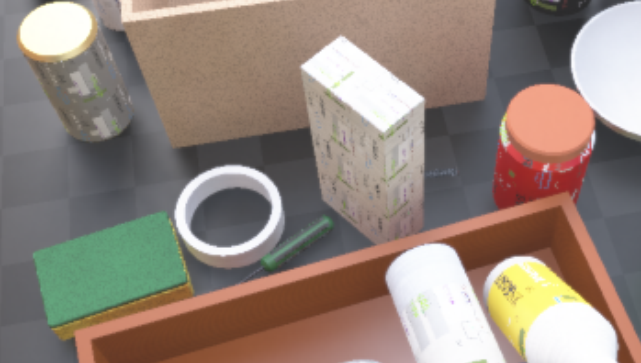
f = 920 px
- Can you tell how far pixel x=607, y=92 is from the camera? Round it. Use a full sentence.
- The camera is separated from pixel x=607, y=92 by 87 cm.
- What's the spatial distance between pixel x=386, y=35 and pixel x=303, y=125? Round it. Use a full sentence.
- The distance separating pixel x=386, y=35 and pixel x=303, y=125 is roughly 14 cm.
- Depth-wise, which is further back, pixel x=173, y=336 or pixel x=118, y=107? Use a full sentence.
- From the camera's viewpoint, the farther of pixel x=173, y=336 and pixel x=118, y=107 is pixel x=118, y=107.
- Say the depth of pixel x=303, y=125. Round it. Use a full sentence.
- Measured from the camera, pixel x=303, y=125 is 88 cm away.
